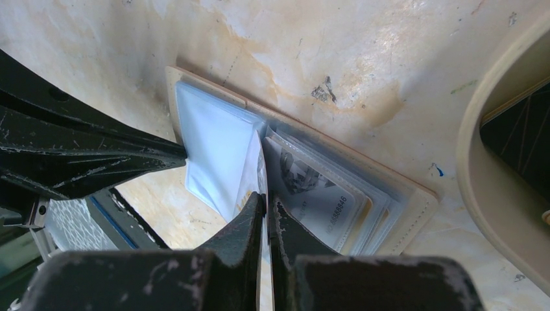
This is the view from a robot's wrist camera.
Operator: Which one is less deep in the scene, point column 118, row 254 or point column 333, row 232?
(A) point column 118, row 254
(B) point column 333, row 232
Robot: A
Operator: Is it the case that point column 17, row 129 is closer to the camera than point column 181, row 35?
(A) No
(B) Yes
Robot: B
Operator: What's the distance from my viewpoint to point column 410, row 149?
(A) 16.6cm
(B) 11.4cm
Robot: B
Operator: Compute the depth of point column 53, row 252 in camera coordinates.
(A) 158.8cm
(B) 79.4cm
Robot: B
